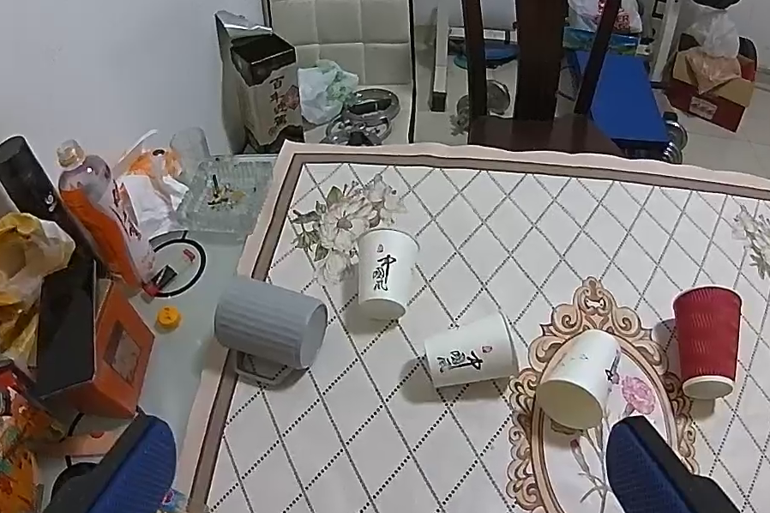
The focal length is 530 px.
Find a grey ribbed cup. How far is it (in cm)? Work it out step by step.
Position in the image: (261, 320)
Opposite edges: (258, 357), (280, 287)
Size in pixels = √((280 − 258)² + (357 − 287)²) = 73 px
True size ≈ 7.7 cm
Distance = focal length × true size / size in pixels = 530 × 7.7 / 73 = 55.9 cm
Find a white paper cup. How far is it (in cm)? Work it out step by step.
Position in the image: (385, 250)
Opposite edges: (388, 228), (388, 320)
Size in pixels = 320 − 228 = 92 px
True size ≈ 10.2 cm
Distance = focal length × true size / size in pixels = 530 × 10.2 / 92 = 58.8 cm
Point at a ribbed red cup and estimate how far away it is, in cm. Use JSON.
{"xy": [705, 312], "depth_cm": 49.9}
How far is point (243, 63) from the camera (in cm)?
106.2
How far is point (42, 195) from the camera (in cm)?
50.2
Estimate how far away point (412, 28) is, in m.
1.330
